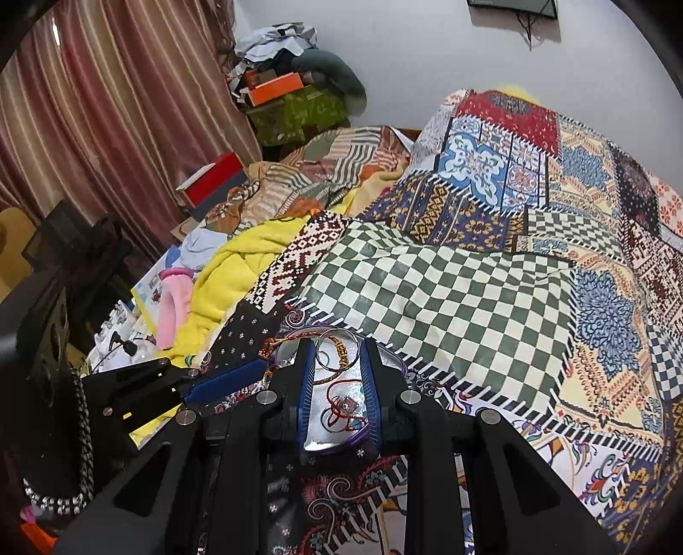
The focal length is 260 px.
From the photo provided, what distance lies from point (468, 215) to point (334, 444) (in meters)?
0.354

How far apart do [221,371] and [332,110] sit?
5.206ft

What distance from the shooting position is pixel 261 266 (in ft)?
1.251

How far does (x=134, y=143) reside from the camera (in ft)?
3.341

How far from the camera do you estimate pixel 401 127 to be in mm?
1331

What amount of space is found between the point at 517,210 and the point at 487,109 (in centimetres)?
25.5

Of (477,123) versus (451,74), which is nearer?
(477,123)

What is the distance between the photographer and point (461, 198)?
35.6 cm

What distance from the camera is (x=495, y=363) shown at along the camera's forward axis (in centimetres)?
15.7

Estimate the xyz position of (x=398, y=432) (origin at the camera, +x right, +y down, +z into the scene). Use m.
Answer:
(0.019, 0.045, 0.068)

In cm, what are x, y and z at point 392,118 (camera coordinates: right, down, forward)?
(35.3, -96.7, 131.7)

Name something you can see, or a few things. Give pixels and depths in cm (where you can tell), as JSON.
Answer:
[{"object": "silver bangle", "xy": [337, 333]}, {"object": "red thread bracelet", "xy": [342, 404]}, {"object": "red box", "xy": [214, 179], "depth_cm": 93.2}, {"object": "striped curtain", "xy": [107, 107]}]

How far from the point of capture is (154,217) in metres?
1.275

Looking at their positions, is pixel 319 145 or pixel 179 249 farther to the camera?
pixel 319 145

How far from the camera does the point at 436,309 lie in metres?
0.208

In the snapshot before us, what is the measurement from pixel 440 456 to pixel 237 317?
0.891 ft

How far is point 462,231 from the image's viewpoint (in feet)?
1.113

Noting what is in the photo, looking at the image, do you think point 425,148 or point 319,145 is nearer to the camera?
point 425,148
